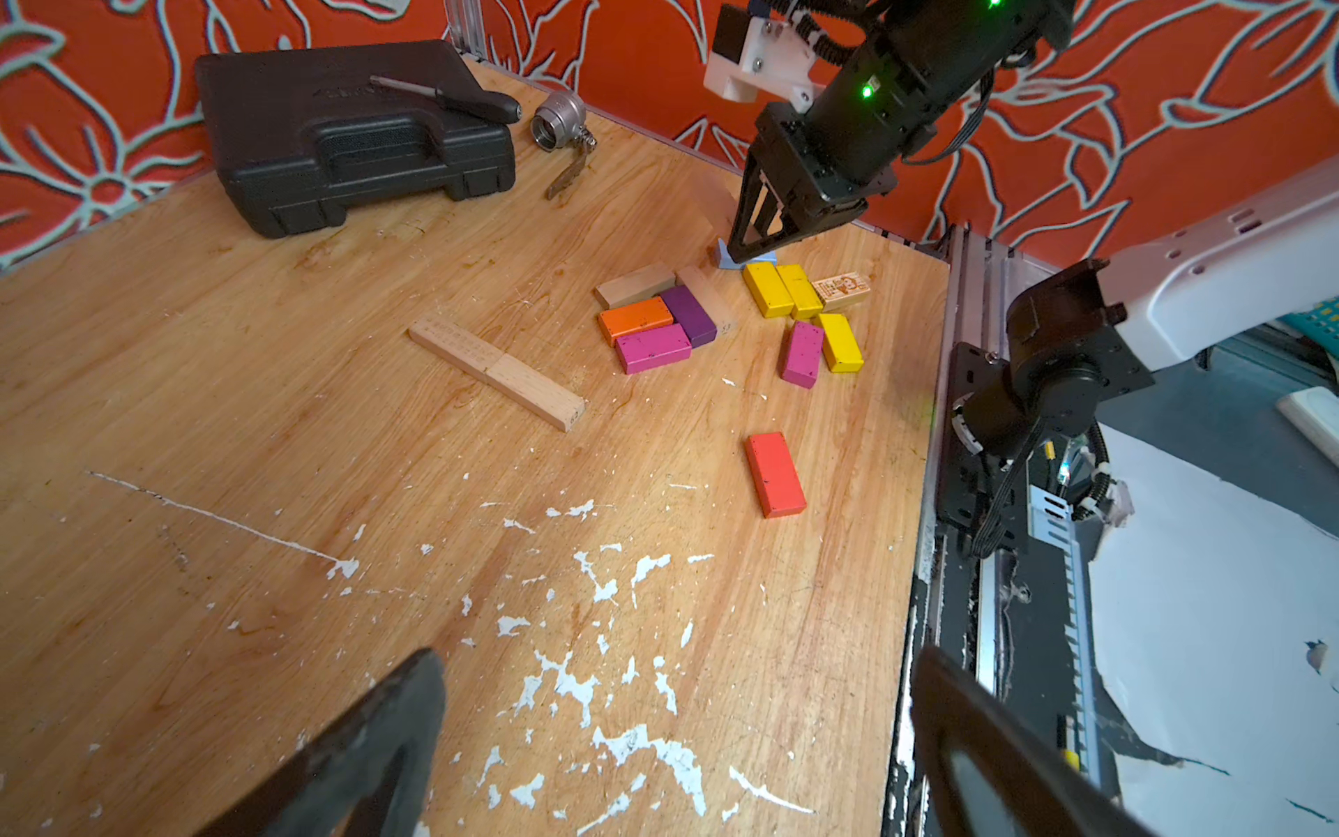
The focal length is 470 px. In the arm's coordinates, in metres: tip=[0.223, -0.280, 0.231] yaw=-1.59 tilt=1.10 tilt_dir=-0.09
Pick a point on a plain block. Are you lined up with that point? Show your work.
Plain block: pixel (657, 347)
Where the gripper would land, going straight down: (623, 734)
Offset right in the image ≈ 0.011 m
Offset up in the image ≈ 0.260 m
Image right, in the arm's axes = (cos(yaw), sin(yaw)) = (cos(-1.59), sin(-1.59)) = (-0.019, -1.000)
Image up, in the arm's axes = (-sin(yaw), cos(yaw)) = (1.000, -0.019)
Move = offset right · image right + offset up · image up = 0.011 · (-0.019, -1.000) + 0.260 · (1.000, -0.019) = (0.260, -0.016) m
Goal = tip + move = (0.223, -0.280) + (0.260, -0.016) = (0.483, -0.296) m
Length of the move = √(0.260² + (-0.016)²) = 0.260 m
Lined up (within 0.02 m)? 0.260 ≥ 0.02, so no
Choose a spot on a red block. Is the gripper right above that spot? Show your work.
Red block: pixel (769, 455)
Where the gripper would land, going straight down: (623, 734)
Offset right in the image ≈ 0.101 m
Offset up in the image ≈ 0.170 m
Image right, in the arm's axes = (cos(yaw), sin(yaw)) = (cos(-1.59), sin(-1.59)) = (-0.019, -1.000)
Image up, in the arm's axes = (-sin(yaw), cos(yaw)) = (1.000, -0.019)
Move = offset right · image right + offset up · image up = 0.101 · (-0.019, -1.000) + 0.170 · (1.000, -0.019) = (0.168, -0.104) m
Goal = tip + move = (0.223, -0.280) + (0.168, -0.104) = (0.391, -0.384) m
Length of the move = √(0.168² + (-0.104)²) = 0.198 m
Lined up (within 0.02 m)? 0.198 ≥ 0.02, so no
